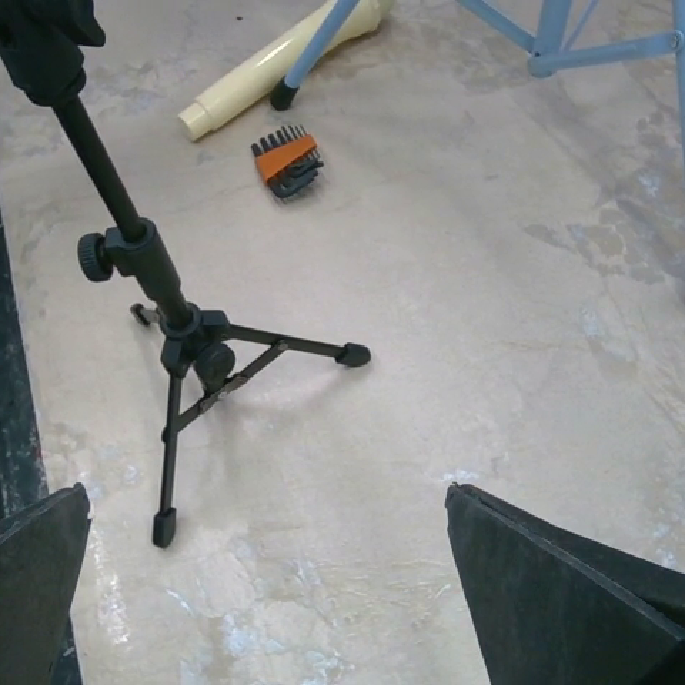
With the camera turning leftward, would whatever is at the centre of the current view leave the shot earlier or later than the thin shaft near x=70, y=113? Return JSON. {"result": "earlier"}
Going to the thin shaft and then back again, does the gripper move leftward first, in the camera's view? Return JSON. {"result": "yes"}
